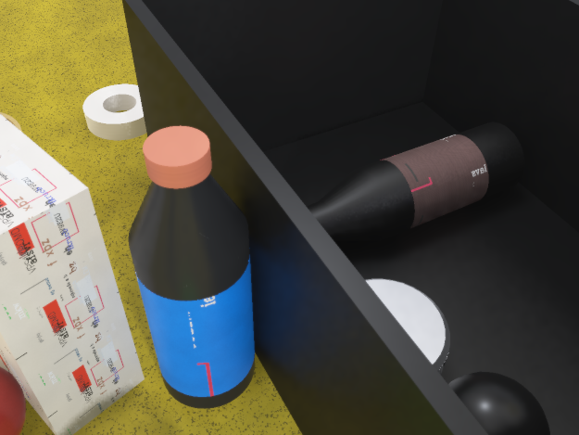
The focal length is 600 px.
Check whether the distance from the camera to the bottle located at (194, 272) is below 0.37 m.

yes

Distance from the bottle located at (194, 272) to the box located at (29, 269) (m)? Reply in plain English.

That's roughly 0.074 m.

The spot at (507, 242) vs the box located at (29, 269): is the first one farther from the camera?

yes

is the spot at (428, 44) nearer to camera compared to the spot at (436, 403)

no

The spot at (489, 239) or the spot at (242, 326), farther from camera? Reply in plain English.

Farther: the spot at (489, 239)

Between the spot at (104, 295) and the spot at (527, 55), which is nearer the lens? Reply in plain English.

The spot at (104, 295) is nearer.

